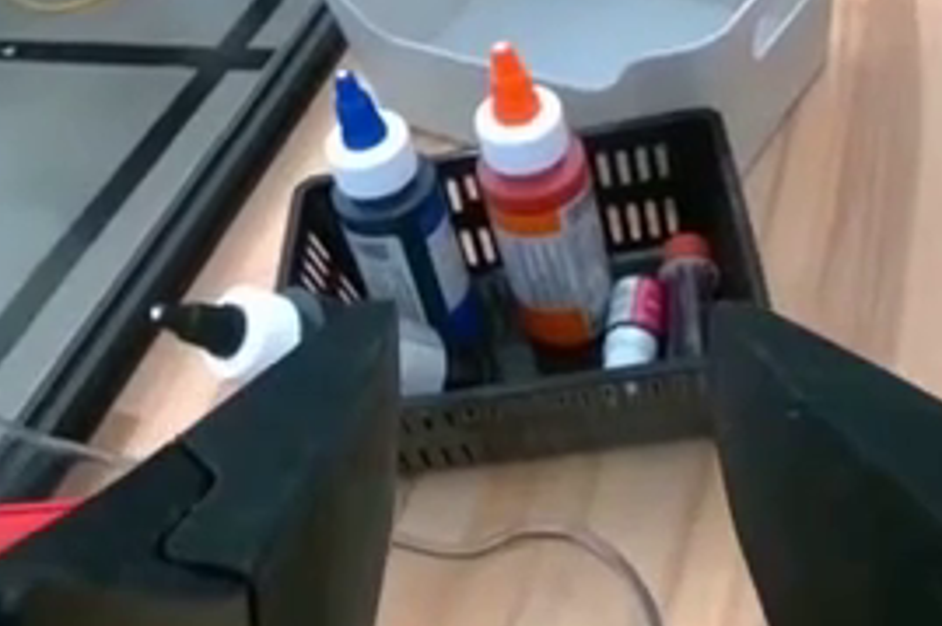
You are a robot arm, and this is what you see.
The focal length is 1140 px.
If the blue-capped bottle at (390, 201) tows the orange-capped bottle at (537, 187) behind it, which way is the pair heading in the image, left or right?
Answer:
left
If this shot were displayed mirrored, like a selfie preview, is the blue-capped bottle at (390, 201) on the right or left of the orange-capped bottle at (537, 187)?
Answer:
right
